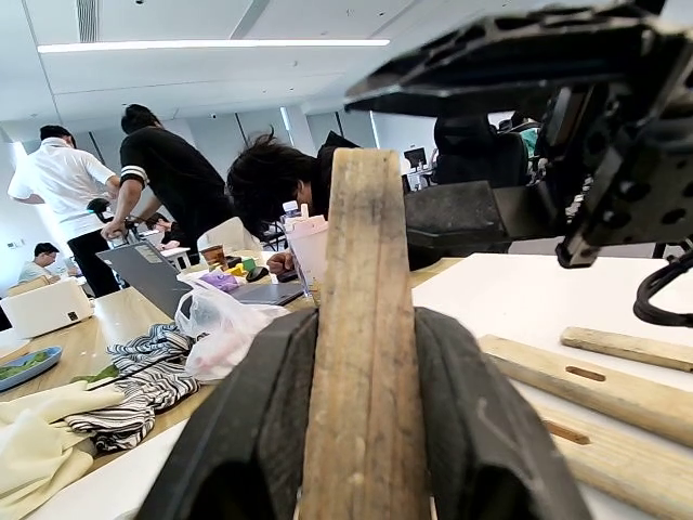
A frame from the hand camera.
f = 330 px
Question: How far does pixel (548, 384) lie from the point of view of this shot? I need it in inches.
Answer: 11.3 inches

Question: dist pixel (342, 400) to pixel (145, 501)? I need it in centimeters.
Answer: 4.1 centimeters

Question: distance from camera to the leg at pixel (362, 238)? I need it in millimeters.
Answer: 105 millimeters

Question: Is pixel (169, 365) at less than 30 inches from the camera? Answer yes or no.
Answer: Yes

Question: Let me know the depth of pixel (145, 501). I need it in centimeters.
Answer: 5.0 centimeters

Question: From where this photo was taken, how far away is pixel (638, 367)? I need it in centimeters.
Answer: 28.9 centimeters

